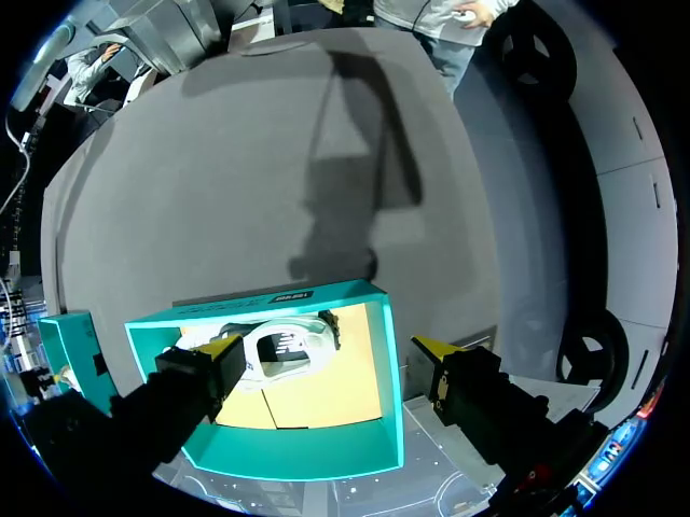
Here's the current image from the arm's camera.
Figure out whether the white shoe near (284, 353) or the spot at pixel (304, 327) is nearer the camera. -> The spot at pixel (304, 327).
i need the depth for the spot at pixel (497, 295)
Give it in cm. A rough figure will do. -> 38 cm.
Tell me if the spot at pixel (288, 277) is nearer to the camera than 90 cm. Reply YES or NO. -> YES.
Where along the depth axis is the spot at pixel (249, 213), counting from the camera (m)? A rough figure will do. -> 0.36 m.
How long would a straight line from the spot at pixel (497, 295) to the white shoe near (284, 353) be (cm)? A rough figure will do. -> 42 cm.
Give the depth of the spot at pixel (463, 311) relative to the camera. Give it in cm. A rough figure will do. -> 38 cm.
